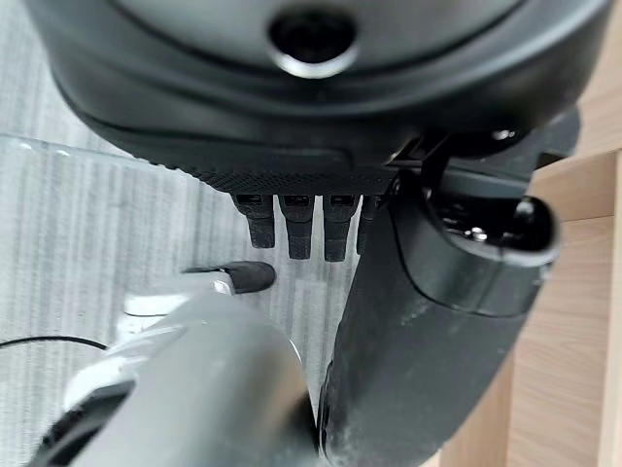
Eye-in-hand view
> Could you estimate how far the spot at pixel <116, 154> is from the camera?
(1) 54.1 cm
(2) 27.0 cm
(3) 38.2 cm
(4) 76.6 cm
1
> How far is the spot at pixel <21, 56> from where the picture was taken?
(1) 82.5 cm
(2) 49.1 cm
2
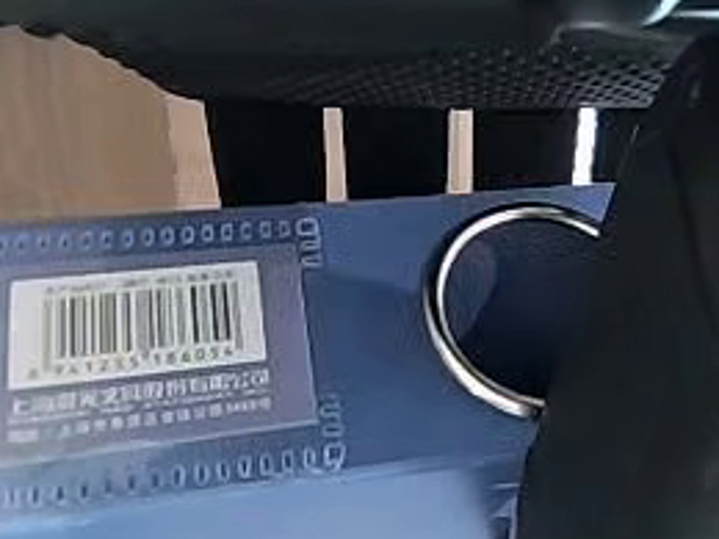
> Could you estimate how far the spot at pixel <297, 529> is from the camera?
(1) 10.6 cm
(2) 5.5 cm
1
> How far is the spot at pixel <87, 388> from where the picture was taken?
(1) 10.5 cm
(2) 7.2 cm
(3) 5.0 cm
1
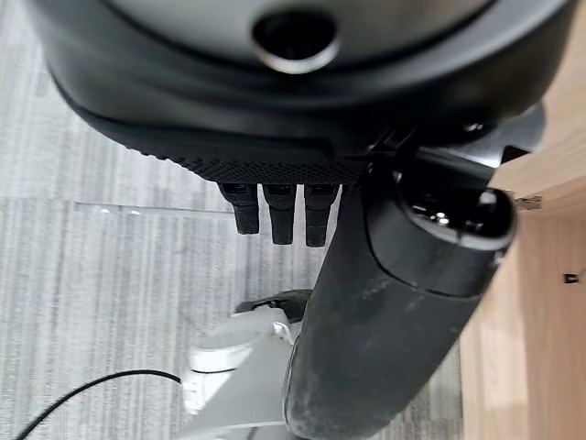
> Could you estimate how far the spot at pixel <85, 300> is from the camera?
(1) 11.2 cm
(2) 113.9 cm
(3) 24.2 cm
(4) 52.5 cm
4
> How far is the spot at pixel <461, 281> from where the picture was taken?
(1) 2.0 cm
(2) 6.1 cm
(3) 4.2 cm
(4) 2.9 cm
2
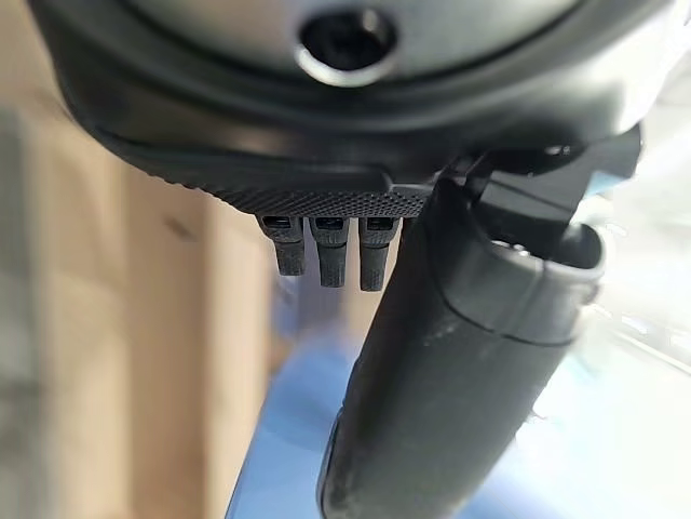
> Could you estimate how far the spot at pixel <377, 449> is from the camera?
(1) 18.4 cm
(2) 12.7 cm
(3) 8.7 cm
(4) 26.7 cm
3
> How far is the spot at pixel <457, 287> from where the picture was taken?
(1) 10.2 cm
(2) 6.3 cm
2
